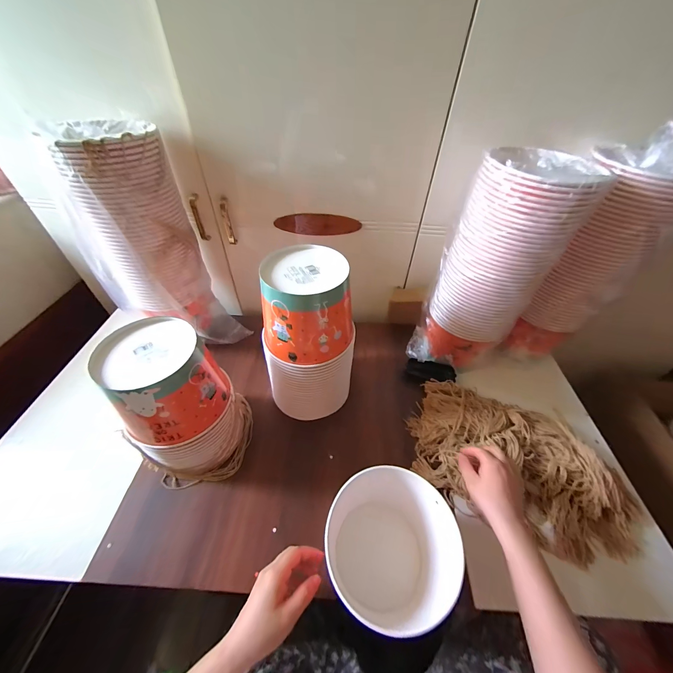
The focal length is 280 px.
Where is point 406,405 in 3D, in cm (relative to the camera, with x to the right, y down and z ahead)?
(15.3, 15.0, 61.7)

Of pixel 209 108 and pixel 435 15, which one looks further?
pixel 435 15

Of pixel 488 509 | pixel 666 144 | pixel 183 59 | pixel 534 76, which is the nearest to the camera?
pixel 488 509

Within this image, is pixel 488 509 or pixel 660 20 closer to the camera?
pixel 488 509

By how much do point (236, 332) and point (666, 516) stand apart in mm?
1255

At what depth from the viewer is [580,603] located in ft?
1.36

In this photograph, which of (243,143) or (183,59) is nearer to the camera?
(183,59)

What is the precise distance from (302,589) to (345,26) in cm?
111.9

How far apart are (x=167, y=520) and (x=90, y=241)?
521 millimetres

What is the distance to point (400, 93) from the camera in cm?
80.2

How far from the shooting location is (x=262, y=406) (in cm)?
59.8

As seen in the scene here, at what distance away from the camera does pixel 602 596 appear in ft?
1.36

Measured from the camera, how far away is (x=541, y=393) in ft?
2.19

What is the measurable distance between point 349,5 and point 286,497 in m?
1.09

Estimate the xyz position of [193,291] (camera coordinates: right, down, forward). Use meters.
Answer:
(-0.319, -0.100, 0.629)

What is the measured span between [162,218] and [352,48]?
665mm

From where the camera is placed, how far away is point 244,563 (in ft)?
1.39

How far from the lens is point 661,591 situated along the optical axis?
430 mm

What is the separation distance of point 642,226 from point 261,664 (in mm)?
909

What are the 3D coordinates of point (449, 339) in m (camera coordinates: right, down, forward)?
(0.250, 0.006, 0.622)

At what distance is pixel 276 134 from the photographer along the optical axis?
0.75 meters

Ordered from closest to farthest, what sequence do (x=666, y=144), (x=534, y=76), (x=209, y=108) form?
(x=666, y=144) → (x=209, y=108) → (x=534, y=76)

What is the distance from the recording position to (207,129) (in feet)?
1.91
